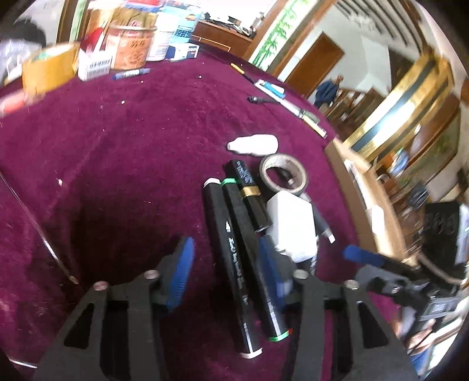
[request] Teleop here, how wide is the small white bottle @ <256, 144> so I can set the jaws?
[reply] 0.025 metres
